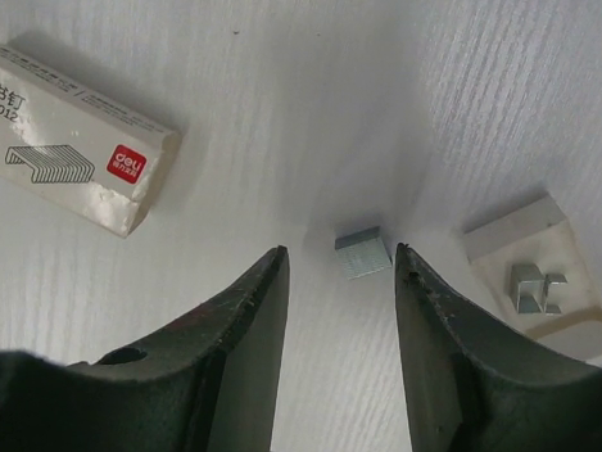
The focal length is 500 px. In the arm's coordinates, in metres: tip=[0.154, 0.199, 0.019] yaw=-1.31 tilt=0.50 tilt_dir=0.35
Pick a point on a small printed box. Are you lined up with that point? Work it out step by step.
Small printed box: pixel (34, 126)
Where the gripper would land: (343, 243)
Gap right in the picture ≈ -0.080 m
Gap up in the picture ≈ 0.040 m
Picture right, in the arm's axes = (cos(yaw), sin(yaw)) = (cos(-1.31), sin(-1.31)) = (0.258, -0.966)
Picture up, in the arm's axes = (-sin(yaw), cos(yaw)) = (0.966, 0.258)
Move = gap right × picture right + gap up × picture up = -0.080 × (0.258, -0.966) + 0.040 × (0.966, 0.258) = (0.018, 0.088) m
New position = tip + move = (0.154, 0.199) + (0.018, 0.088) = (0.172, 0.287) m
Distance to move = √(0.018² + 0.088²) = 0.090 m
Lined up (within 0.02 m)? 0.090 ≥ 0.02, so no
